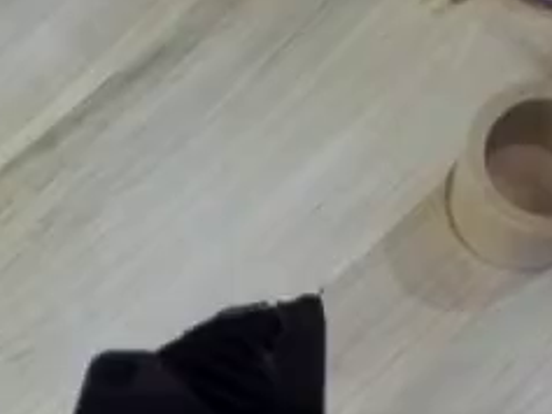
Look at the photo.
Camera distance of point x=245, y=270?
About 354mm.
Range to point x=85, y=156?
About 377mm.
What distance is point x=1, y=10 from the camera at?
About 404mm.
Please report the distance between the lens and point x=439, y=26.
About 377mm.
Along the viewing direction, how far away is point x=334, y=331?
About 342mm.
